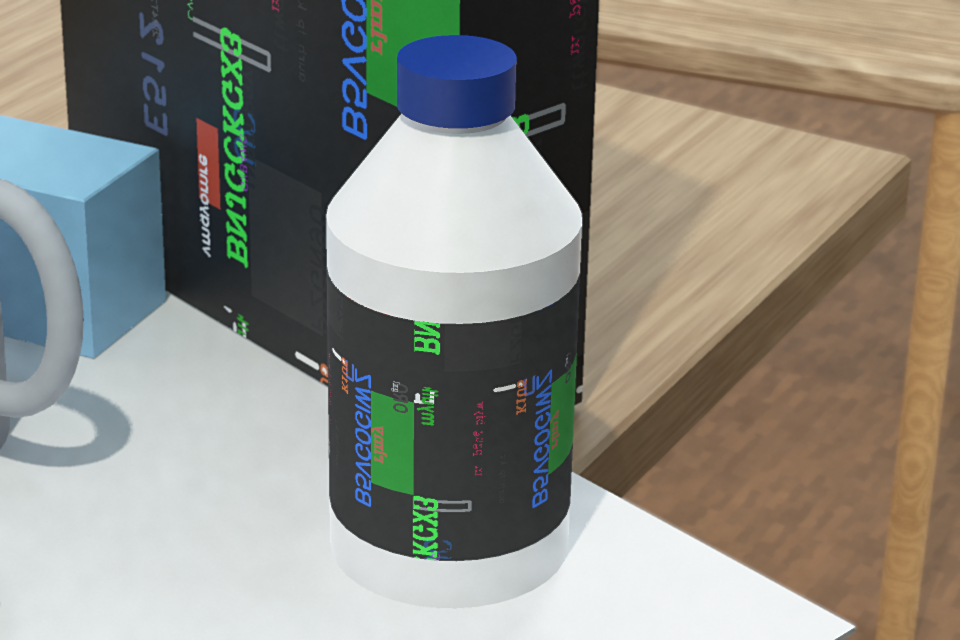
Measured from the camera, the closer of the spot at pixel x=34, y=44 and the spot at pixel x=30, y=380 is the spot at pixel x=30, y=380.
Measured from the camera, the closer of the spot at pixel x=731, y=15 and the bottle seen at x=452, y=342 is the bottle seen at x=452, y=342.
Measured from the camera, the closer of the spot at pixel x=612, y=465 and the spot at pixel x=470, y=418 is the spot at pixel x=470, y=418.
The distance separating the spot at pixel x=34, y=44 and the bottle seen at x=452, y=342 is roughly 446 mm.
